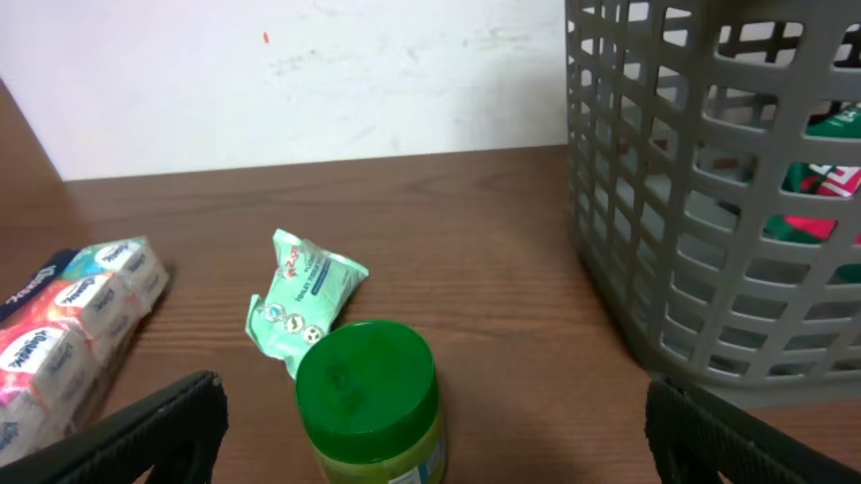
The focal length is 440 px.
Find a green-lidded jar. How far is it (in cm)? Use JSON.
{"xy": [366, 378], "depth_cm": 20.3}
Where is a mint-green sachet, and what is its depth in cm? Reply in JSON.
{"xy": [318, 277], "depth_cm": 33.8}
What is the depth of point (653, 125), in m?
0.216
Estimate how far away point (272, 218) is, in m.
0.501
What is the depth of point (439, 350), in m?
0.321
